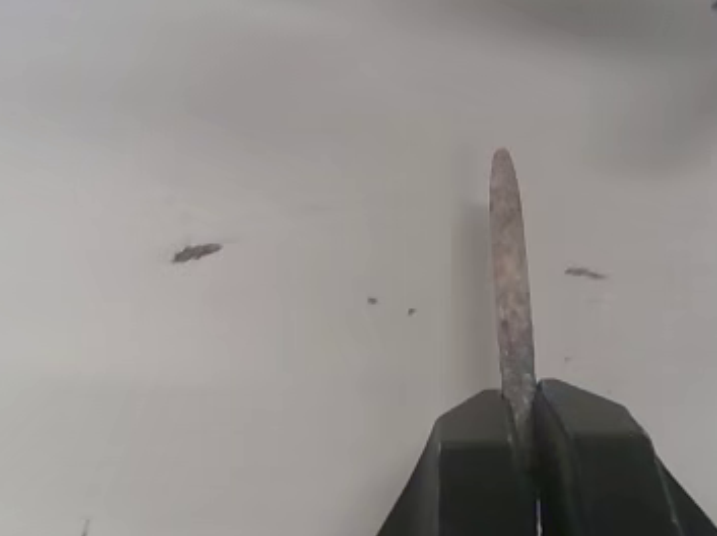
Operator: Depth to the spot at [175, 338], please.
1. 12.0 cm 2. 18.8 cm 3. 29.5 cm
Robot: 1
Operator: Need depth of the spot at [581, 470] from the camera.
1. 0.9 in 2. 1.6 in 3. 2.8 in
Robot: 3
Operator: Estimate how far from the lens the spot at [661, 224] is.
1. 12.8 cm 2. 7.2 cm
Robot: 1
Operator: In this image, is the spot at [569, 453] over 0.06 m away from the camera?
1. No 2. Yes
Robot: 2
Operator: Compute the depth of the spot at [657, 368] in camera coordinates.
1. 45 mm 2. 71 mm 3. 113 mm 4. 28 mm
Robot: 3
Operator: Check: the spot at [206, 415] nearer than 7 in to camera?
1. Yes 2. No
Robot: 1
